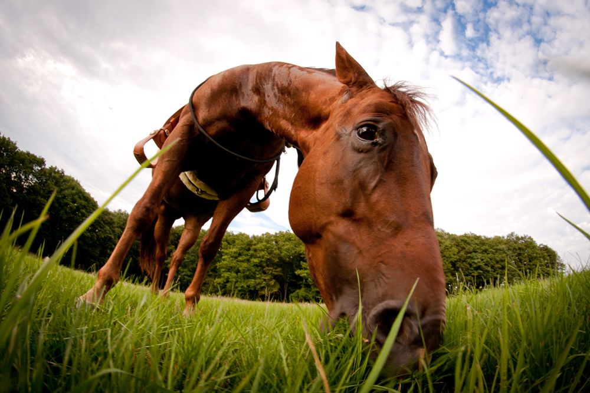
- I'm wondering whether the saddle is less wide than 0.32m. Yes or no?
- No
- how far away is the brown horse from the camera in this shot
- 1.0m
